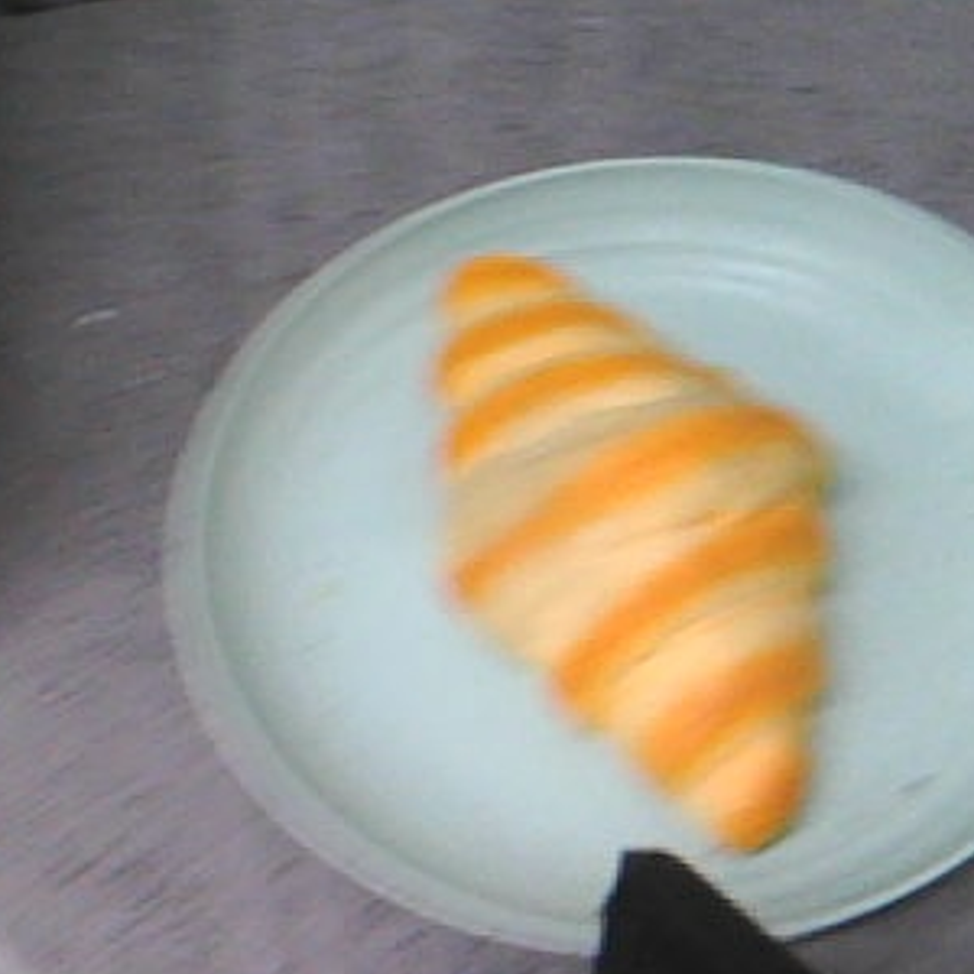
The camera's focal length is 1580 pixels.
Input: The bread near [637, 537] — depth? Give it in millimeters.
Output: about 325 millimeters
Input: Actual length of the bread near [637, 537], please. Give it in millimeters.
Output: about 117 millimeters
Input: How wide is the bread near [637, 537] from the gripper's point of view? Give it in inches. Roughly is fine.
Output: about 3 inches
